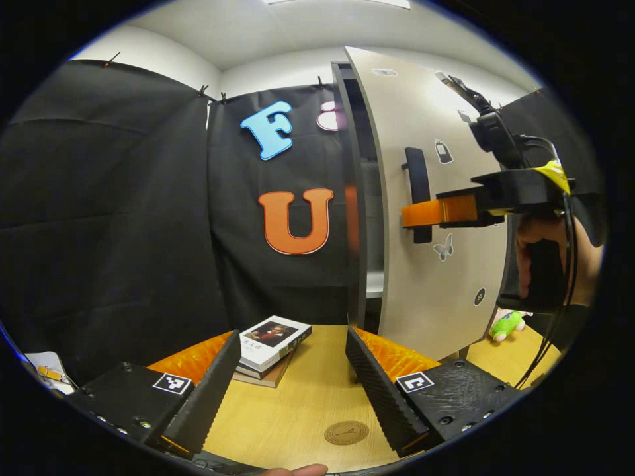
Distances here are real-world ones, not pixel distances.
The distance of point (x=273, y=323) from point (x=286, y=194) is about 55.8 cm.
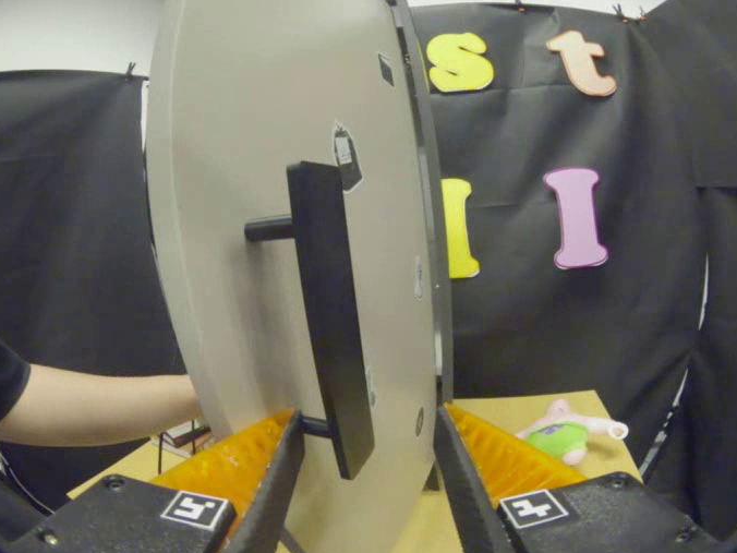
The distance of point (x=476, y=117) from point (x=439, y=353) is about 85.3 cm.
